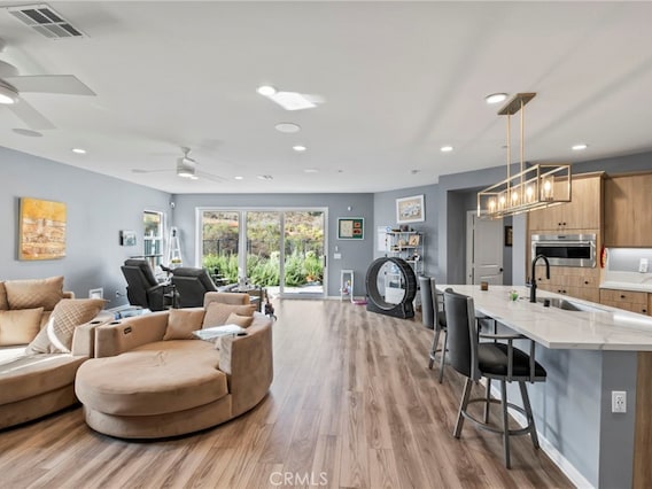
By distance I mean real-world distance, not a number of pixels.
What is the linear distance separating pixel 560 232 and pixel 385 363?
10.4 feet

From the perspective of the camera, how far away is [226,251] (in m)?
8.36

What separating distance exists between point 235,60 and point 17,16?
1122mm

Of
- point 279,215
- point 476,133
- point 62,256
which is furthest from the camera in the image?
point 279,215

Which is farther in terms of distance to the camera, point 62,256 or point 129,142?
point 62,256

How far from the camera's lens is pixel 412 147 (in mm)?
4148

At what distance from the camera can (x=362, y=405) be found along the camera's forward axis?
2809mm

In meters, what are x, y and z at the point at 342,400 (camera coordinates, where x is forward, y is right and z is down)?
(2.91, 0.15, 1.39)

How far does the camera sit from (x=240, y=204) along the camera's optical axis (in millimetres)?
8274

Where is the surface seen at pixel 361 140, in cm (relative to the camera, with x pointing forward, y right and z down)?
(388, 42, -124)

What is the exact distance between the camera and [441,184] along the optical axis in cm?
591

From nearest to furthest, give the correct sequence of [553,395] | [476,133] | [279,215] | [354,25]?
[354,25]
[553,395]
[476,133]
[279,215]

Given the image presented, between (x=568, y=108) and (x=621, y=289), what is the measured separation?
106 inches

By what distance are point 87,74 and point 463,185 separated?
520cm

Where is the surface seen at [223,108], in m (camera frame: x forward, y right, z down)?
(2.96, -0.93, -1.24)

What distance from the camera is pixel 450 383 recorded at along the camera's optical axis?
323cm

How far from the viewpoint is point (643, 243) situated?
4100 mm

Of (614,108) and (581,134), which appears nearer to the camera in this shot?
(614,108)

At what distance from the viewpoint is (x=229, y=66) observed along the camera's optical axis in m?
2.25

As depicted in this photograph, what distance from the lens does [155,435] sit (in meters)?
2.30

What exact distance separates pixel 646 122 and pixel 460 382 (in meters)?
3.17

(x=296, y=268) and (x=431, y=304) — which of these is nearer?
(x=431, y=304)

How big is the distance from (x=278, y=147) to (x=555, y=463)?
399 centimetres
